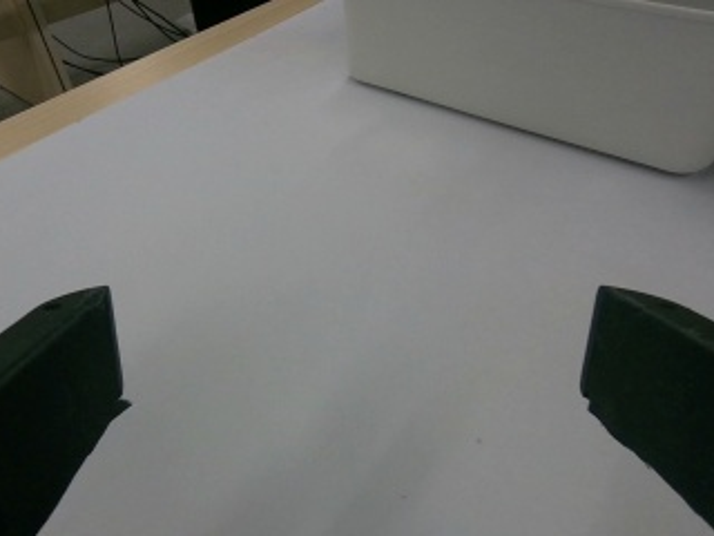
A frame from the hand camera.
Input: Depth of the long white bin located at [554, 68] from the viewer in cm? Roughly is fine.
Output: 32 cm
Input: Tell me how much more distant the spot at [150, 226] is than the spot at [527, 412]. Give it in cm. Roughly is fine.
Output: 7 cm
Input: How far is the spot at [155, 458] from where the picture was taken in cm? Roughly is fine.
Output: 19 cm
